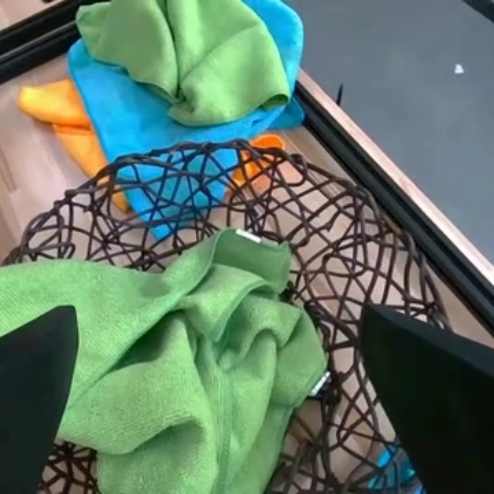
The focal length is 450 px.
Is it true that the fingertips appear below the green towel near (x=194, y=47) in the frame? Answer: Yes.
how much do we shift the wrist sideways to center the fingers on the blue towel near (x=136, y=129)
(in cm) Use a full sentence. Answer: Seen from the wrist camera, the blue towel near (x=136, y=129) is offset from the fingertips by 6.0 cm left.
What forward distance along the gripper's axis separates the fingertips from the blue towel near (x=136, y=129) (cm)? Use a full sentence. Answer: For the fingertips to be even with the blue towel near (x=136, y=129), the arm must advance 39.0 cm.
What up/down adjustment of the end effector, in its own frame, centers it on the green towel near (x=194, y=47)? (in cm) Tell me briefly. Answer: Move the gripper 9.0 cm up.
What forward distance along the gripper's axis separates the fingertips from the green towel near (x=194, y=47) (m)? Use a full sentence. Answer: In the gripper's forward direction, the gap from the tips to the green towel near (x=194, y=47) measures 0.419 m.
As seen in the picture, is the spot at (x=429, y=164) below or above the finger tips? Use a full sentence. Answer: The spot at (x=429, y=164) appears above the finger tips in the picture.
